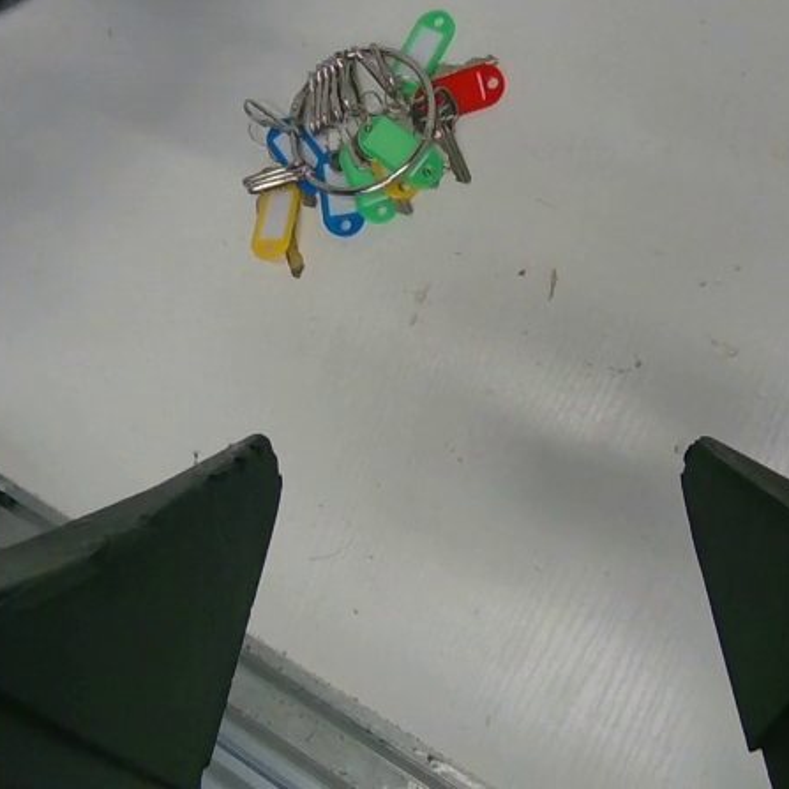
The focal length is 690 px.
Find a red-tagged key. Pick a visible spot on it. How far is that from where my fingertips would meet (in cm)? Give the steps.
Where the fingertips would meet: at (481, 451), depth ≈ 14.9 cm
Red-tagged key: at (475, 87), depth ≈ 35.1 cm
Ahead = object depth - fingertip depth = 35.1 - 14.9 = 20.2 cm
Right of the fingertips ≈ -0.5 cm
Down from the fingertips ≈ -16.3 cm
Straight-line distance = √(ahead² + right² + down²) = √(20.2² + (-0.5)² + (-16.3)²) = 26.0 cm
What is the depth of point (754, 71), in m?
0.320
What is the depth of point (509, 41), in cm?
35.2
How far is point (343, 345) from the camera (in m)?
0.362
